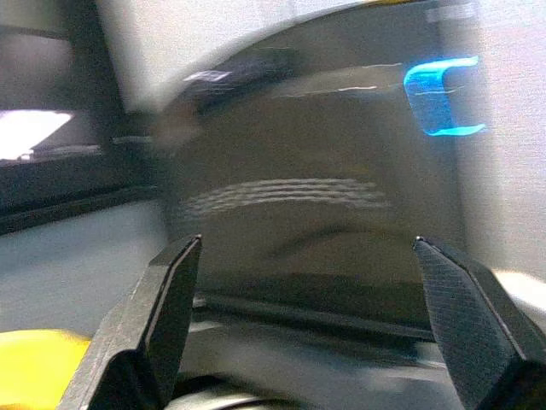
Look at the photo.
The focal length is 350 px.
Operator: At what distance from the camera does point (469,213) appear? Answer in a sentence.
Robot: I'd estimate 0.237 m.
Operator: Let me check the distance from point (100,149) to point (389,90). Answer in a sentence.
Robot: They're about 0.743 m apart.
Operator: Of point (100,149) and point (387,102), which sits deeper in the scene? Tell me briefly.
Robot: Point (100,149).
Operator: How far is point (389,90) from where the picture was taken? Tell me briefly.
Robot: Maybe 0.263 m.
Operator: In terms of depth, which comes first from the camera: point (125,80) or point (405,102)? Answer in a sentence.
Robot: Point (405,102) is nearer the lens.
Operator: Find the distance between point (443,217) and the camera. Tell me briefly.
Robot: 0.248 m.
